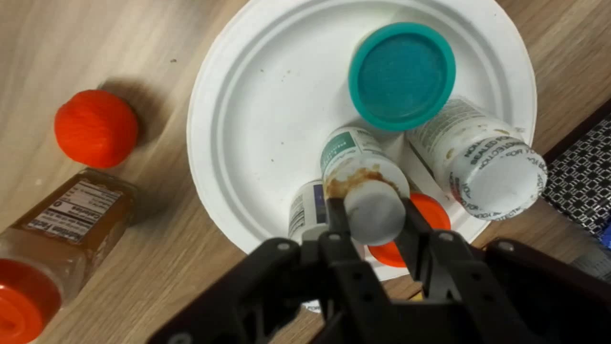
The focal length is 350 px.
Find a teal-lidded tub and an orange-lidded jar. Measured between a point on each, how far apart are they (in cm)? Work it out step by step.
Teal-lidded tub: pixel (401, 77), depth ≈ 16.9 cm
Orange-lidded jar: pixel (432, 210), depth ≈ 20.3 cm
Gap across the image ≈ 7.3 cm
Depth gap = 20.3 - 16.9 = 3.4 cm
Distance = √(gap across the image² + depth gap²) = √(7.3² + 3.4²) = 8.1 cm
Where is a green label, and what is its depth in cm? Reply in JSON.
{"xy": [339, 145], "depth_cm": 19.8}
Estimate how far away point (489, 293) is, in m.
0.091
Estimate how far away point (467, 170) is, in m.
0.160
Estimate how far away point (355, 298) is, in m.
0.088
